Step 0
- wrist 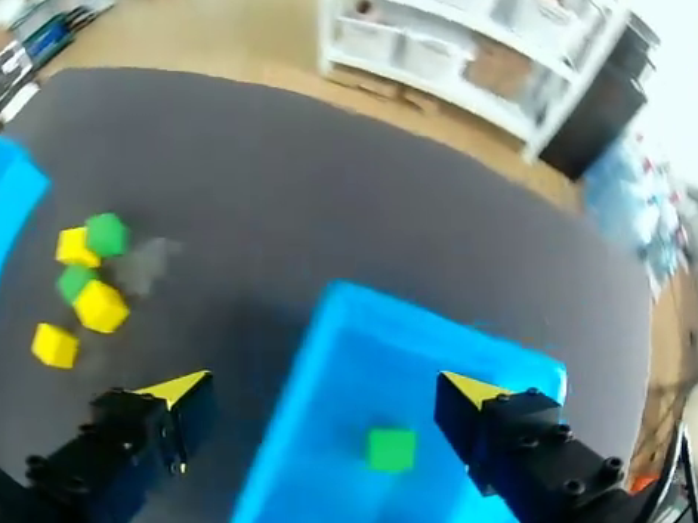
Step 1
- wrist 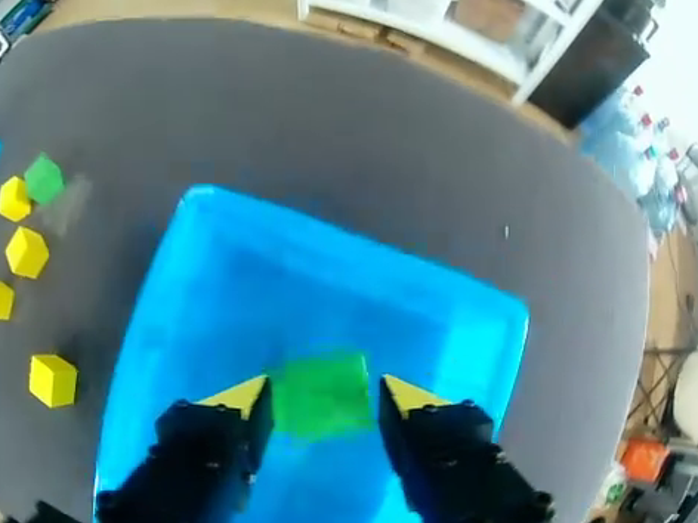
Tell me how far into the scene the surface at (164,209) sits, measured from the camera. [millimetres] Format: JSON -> {"result_mm": 196}
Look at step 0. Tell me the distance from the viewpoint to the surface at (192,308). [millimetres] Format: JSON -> {"result_mm": 227}
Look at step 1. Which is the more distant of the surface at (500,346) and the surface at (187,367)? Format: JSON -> {"result": "surface at (187,367)"}
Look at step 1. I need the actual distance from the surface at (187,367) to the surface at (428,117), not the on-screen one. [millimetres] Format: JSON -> {"result_mm": 253}
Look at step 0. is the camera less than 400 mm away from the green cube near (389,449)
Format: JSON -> {"result": true}
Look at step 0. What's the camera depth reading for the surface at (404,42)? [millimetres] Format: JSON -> {"result_mm": 1131}
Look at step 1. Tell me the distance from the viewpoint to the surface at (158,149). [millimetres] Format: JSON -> {"result_mm": 206}
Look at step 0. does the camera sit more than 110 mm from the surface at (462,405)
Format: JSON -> {"result": false}
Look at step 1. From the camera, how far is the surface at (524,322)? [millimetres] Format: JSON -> {"result_mm": 127}
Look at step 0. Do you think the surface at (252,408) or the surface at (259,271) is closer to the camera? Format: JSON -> {"result": "surface at (252,408)"}
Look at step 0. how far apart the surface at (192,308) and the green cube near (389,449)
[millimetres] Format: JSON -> {"result_mm": 183}
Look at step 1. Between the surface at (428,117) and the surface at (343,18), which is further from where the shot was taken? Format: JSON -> {"result": "surface at (343,18)"}
